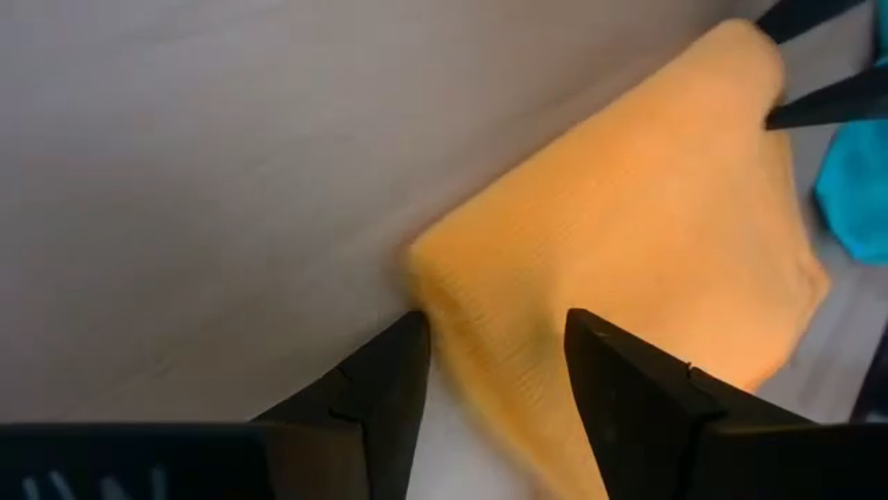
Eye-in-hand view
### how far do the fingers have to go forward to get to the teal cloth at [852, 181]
177 mm

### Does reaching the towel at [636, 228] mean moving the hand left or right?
right

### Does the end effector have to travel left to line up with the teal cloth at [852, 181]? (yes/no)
no

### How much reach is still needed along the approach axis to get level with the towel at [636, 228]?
38 mm

